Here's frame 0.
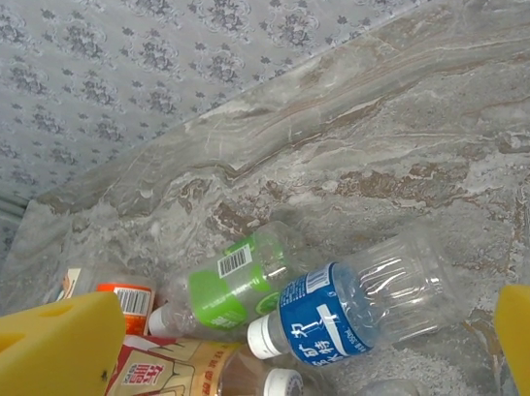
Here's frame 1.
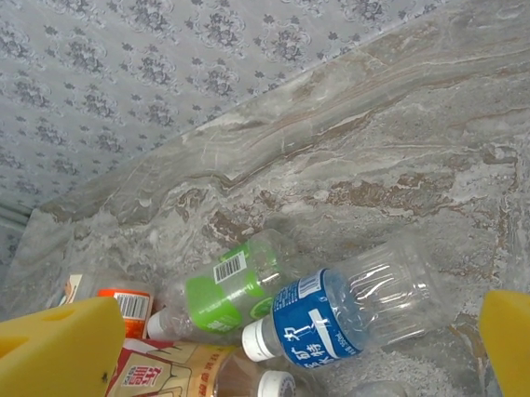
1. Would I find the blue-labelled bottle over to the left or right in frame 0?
Right.
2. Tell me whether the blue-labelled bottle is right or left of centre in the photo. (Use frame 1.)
Right.
